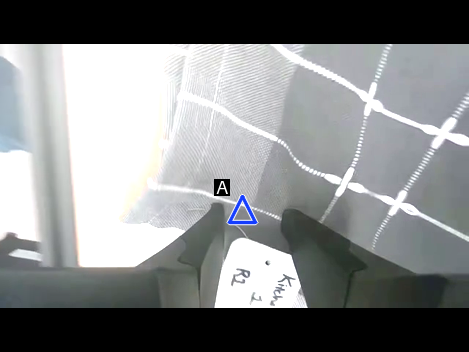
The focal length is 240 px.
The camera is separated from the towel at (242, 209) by ten centimetres.
